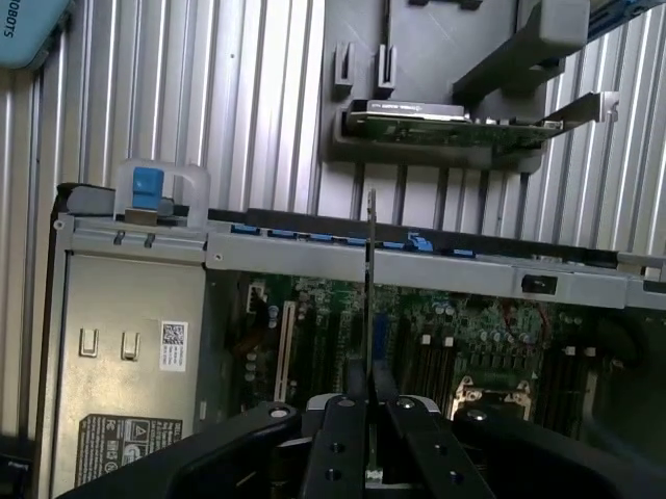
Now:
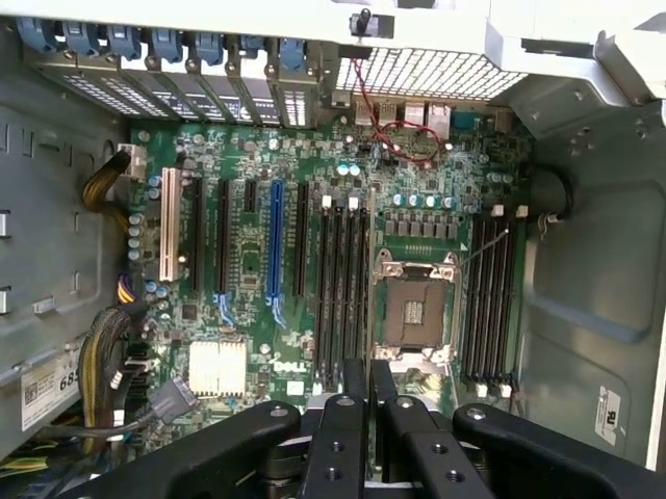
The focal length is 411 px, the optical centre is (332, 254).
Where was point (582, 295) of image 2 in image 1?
[648, 444]
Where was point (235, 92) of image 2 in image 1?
hidden
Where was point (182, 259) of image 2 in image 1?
[294, 383]
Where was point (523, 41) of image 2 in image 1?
[646, 282]
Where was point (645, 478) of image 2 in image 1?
on the gripper
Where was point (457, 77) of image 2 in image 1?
hidden
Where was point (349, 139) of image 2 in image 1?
hidden
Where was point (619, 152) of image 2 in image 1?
out of view
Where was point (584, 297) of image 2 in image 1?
[650, 447]
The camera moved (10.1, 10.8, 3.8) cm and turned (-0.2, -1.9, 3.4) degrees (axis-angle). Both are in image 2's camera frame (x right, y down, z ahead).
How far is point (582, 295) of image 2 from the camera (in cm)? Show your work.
Same point in image 1: (648, 444)
Lens distortion: small
Corrected for the turn = (648, 444) rotated by (0.2, 1.9, -3.4) degrees = (681, 427)
Shift in y = 427 - 295 = 132 px
Pixels from centre = 427 - 254 = 173 px
Depth = (focal length · move down - pixels from centre · move ahead) / shift = (411 · 10.8 - 173 · 3.8) / 132 = (4438.8 - 657.4) / 132 = 3781.4 / 132 = 28.6 cm
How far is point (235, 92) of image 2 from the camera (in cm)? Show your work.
Same point in image 1: hidden, so can't triangulate
Depth ≈ 24.4 cm
